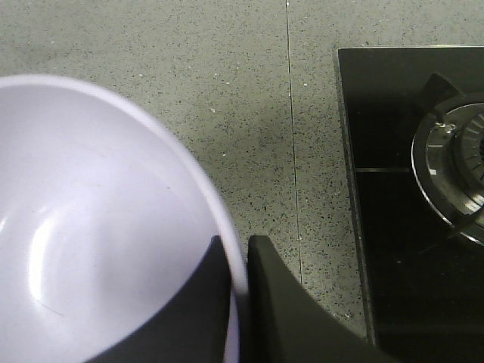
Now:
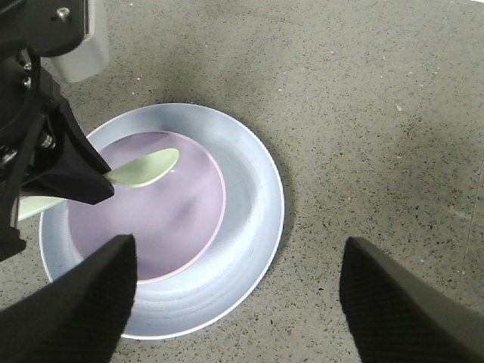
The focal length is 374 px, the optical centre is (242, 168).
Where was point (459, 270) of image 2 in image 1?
[296, 237]
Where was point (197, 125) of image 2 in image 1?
hidden
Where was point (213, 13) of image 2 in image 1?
[12, 70]
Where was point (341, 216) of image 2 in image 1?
hidden
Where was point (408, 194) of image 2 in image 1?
[240, 186]
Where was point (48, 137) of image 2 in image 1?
out of view
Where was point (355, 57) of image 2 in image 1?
[164, 73]
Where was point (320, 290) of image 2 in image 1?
hidden
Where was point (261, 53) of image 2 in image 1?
hidden
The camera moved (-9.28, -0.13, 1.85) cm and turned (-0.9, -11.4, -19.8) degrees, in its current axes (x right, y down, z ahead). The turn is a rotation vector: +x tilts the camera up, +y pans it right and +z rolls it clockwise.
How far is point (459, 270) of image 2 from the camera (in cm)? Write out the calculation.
Match in image 1: (296, 237)
Lens distortion: small
Without the rotation = (296, 237) rotated by (0.9, 11.4, 19.8) degrees = (346, 262)
Shift in x = 346 - 459 = -113 px
Pixels from centre = 346 - 242 = 104 px
Depth = (focal length * move right - pixels from centre * move ahead) / shift = (374 * (-9.28) - 104 * 1.85) / (-113) = (-3470.72 - 192.4) / (-113) = -3663.12 / (-113) = 32.4 cm
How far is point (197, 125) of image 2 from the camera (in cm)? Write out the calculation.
Match in image 1: hidden, so can't triangulate
Depth by eye ≈ 39.3 cm
